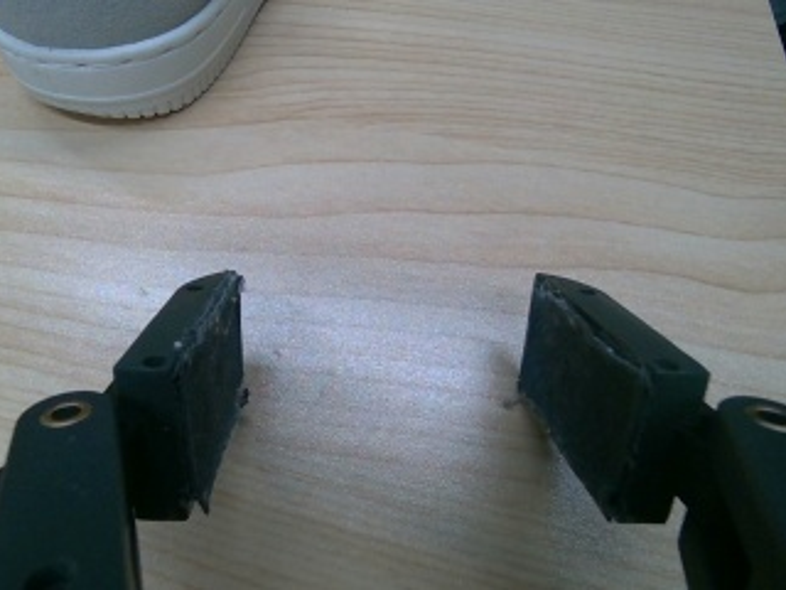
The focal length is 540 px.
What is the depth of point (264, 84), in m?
0.149
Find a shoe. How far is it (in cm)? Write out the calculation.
Location: (111, 57)
Endpoints: (6, 59), (229, 59)
Size in pixels = 229 - 6 = 223 px
Real size ~ 5.3 cm
Depth = focal length * real size / size in pixels = 540 * 5.3 / 223 = 12.8 cm
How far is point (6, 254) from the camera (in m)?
0.121
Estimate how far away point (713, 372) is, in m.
0.109
